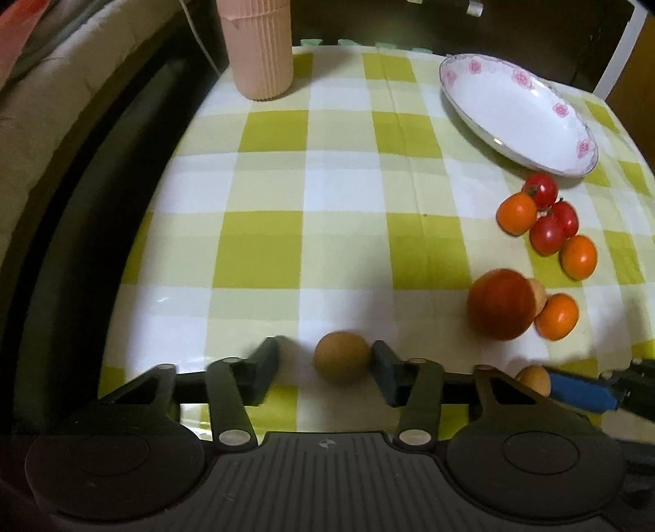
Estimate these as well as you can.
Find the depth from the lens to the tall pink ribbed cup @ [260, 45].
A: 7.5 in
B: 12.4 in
A: 7.5 in
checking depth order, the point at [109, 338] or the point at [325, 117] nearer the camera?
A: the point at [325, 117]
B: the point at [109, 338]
B: the point at [109, 338]
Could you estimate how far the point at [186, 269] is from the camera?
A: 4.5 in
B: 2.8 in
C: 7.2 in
C: 7.2 in
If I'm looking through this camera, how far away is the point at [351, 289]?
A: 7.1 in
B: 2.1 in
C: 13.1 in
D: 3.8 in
A: 7.1 in
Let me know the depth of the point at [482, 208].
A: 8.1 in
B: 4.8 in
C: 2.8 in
A: 8.1 in
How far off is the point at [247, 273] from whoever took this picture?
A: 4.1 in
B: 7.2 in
B: 7.2 in
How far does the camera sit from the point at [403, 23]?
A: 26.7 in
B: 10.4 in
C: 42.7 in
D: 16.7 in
B: 10.4 in
